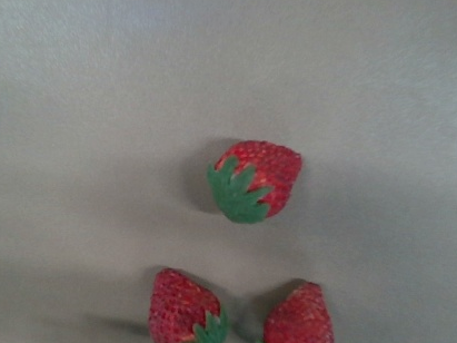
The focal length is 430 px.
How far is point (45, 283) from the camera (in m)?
0.193
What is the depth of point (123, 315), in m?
0.198
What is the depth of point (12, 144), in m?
0.178
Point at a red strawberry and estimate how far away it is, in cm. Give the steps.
Pixel: (187, 315)
Opposite edges: (151, 300), (221, 342)
Size in pixels = sqrt((221 - 151)^2 + (342 - 300)^2) = 82 px
True size: about 3.4 cm
Distance = focal length * true size / size in pixels = 430 * 3.4 / 82 = 17.8 cm
